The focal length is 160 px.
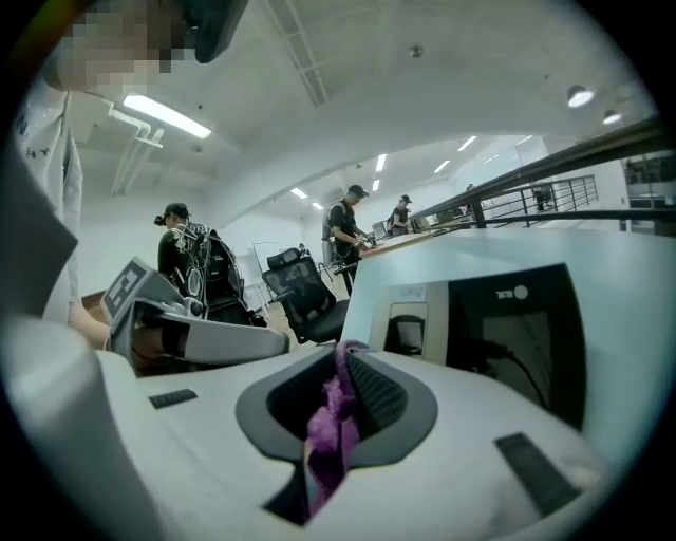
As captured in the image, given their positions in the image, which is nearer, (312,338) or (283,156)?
(312,338)

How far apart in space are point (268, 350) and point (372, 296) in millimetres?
340

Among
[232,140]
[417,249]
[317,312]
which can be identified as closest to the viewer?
[417,249]

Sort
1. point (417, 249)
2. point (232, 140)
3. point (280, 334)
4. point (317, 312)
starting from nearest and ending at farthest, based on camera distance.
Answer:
1. point (280, 334)
2. point (417, 249)
3. point (317, 312)
4. point (232, 140)

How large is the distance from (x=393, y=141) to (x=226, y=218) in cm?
342.1

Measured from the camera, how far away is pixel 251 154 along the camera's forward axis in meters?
2.422

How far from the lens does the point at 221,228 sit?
2.942 meters

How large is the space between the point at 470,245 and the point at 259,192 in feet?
10.257

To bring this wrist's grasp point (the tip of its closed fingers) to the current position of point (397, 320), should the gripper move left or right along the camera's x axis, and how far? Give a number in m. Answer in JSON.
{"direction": "right", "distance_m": 0.055}

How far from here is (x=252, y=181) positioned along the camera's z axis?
2550 mm

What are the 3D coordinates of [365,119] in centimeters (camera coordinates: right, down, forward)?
(43.7, -242.4, 206.8)

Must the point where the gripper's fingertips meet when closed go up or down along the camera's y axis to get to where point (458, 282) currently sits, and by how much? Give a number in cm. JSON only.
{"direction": "up", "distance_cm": 4.1}

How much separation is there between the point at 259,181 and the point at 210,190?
133.4cm

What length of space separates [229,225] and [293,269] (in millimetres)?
3009

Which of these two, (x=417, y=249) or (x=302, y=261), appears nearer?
(x=417, y=249)

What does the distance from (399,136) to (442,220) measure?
1.591 m

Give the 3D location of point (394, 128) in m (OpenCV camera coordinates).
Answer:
(0.904, -2.274, 2.061)

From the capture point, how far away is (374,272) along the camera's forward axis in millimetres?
679

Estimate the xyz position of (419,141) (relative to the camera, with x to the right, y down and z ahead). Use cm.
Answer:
(133.4, -208.5, 207.9)

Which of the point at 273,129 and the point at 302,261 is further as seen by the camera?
the point at 273,129

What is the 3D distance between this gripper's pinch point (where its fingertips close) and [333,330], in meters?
0.854

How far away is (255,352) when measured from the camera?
105 mm

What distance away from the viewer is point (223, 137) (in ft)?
6.221

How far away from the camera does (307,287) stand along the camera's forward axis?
1.454 meters

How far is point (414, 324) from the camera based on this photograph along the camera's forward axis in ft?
0.372

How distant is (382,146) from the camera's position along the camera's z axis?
2.185 m

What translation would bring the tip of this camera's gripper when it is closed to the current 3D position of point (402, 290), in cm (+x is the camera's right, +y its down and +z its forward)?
(6.3, -3.2, 2.8)
